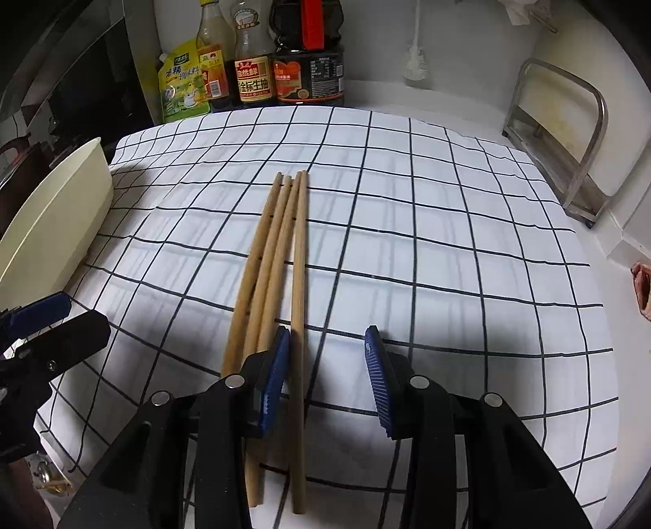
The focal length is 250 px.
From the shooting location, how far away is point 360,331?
0.131 meters

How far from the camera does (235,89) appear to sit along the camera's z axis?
311 millimetres

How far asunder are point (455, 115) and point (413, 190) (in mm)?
276

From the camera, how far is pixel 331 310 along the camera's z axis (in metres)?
0.139

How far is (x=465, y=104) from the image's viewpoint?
299 mm

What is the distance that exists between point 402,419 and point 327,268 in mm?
104

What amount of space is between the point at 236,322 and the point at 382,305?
8.2 centimetres

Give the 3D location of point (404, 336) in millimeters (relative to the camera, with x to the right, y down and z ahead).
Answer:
(42, 32, 128)

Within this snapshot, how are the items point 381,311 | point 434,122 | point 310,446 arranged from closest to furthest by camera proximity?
point 310,446, point 381,311, point 434,122

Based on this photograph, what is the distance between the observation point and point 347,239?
0.549ft

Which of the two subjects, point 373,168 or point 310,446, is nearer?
point 310,446

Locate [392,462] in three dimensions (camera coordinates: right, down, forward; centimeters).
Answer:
(3.1, 8.7, 9.1)

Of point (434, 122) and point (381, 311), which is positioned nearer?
point (381, 311)

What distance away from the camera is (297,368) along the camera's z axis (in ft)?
0.388

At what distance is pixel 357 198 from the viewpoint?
191 millimetres

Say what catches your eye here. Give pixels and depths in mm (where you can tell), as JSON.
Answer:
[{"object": "checked cloth", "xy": [448, 252], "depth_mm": 159}, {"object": "bowl", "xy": [49, 228]}]

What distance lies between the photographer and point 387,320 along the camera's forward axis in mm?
134

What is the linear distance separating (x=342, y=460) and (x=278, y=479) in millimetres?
32
